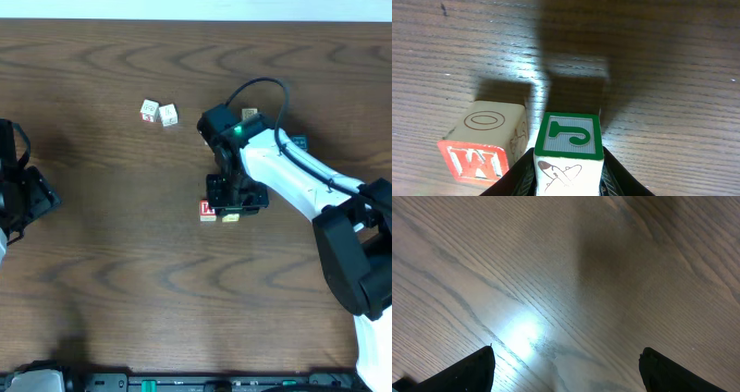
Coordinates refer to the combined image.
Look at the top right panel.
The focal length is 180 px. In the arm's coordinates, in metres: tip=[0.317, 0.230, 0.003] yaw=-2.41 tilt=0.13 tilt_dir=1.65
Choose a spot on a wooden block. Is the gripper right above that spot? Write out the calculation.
Wooden block: pixel (570, 135)
Where the gripper would land: (563, 162)
Error right in the image ~ 0.003 m
Error up in the image ~ 0.023 m
Image right, in the arm's axes = (cos(yaw), sin(yaw)) = (cos(-2.41), sin(-2.41)) = (-0.744, -0.668)
Image up, in the arm's axes = (-sin(yaw), cos(yaw)) = (0.668, -0.744)
Move = error right * image right + error up * image up = 0.003 * (-0.744, -0.668) + 0.023 * (0.668, -0.744) = (0.013, -0.019) m
Goal = tip + move = (0.317, 0.230) + (0.013, -0.019) = (0.330, 0.211) m
Length of the move = sqrt(0.013**2 + (-0.019)**2) = 0.023 m
Lined up (within 0.02 m)? 0.023 >= 0.02, so no
